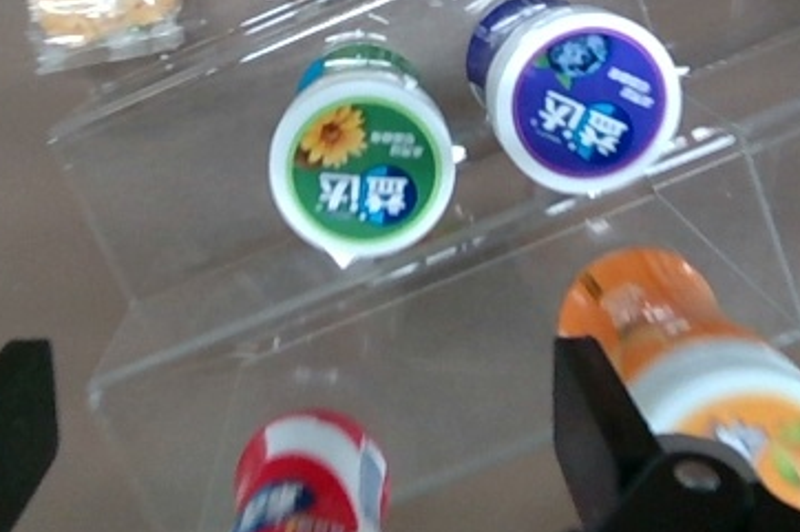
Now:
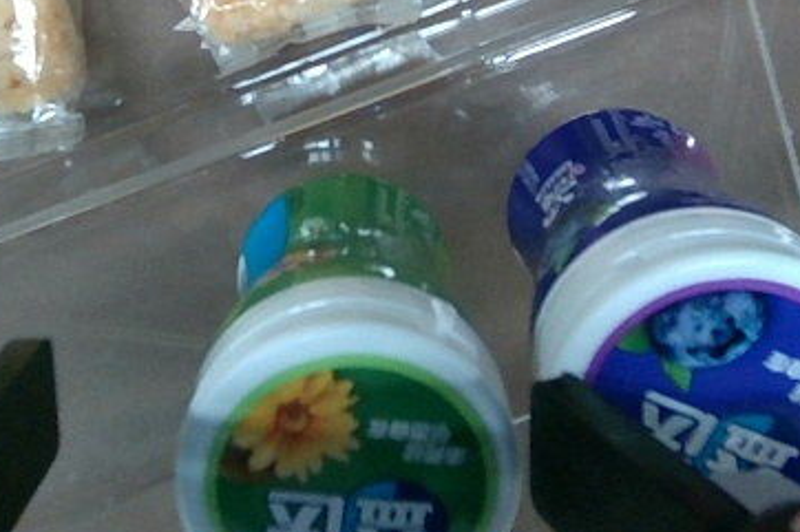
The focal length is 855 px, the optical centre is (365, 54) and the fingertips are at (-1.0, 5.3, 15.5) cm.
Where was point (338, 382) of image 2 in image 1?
[354, 111]
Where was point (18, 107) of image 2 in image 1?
[140, 21]
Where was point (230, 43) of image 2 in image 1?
out of view
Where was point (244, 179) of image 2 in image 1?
[295, 54]
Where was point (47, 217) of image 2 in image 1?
[170, 82]
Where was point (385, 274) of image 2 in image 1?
[381, 68]
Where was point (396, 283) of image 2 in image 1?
[386, 71]
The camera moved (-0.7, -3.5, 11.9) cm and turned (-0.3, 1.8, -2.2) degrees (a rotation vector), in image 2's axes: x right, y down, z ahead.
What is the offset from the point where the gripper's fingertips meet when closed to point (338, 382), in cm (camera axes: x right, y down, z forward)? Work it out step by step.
Match in image 1: (354, 111)
Lens distortion: small
Corrected for the turn = (354, 111) rotated by (0.3, -1.8, 2.2) degrees = (325, 106)
Disparity in y = 106 − 382 = -276 px
Pixels from centre = 106 − 54 = 52 px
Depth = (focal length × move down − pixels from centre × move ahead) ÷ disparity = (855 × (-3.5) − 52 × 11.9) ÷ (-276) = (-2992.5 − 618.8) ÷ (-276) = -3611.3 ÷ (-276) = 13.1 cm
Right of the camera = (x − centre x) × depth ÷ focal length = (338 − 365) × 13.1 ÷ 855 = -0.4 cm
Down from the camera = (y − centre y) × depth ÷ focal length = (382 − 54) × 13.1 ÷ 855 = 5.0 cm
From the fingertips = (right, down, depth) − fingertips = (-0.4, 5.0, 13.1) − (-1.0, 5.3, 15.5) = (0.6, -0.3, -2.4) cm
Between the fingers? yes
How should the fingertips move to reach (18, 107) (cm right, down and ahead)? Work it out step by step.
Match in image 1: (140, 21)
Lens distortion: small
Corrected for the turn = (140, 21) rotated by (0.3, -1.8, 2.2) degrees = (113, 7)
Disparity in y = 7 − 107 = -100 px
Pixels from centre = 7 − 54 = -47 px
Depth = (focal length × move down − pixels from centre × move ahead) ÷ disparity = (855 × (-3.5) − (-47) × 11.9) ÷ (-100) = (-2992.5 − (-559.3)) ÷ (-100) = -2433.2 ÷ (-100) = 24.3 cm
Right of the camera = (x − centre x) × depth ÷ focal length = (18 − 365) × 24.3 ÷ 855 = -9.9 cm
Down from the camera = (y − centre y) × depth ÷ focal length = (107 − 54) × 24.3 ÷ 855 = 1.5 cm
From the fingertips = (right, down, depth) − fingertips = (-9.9, 1.5, 24.3) − (-1.0, 5.3, 15.5) = (-8.9, -3.8, 8.8) cm
Between the fingers? no
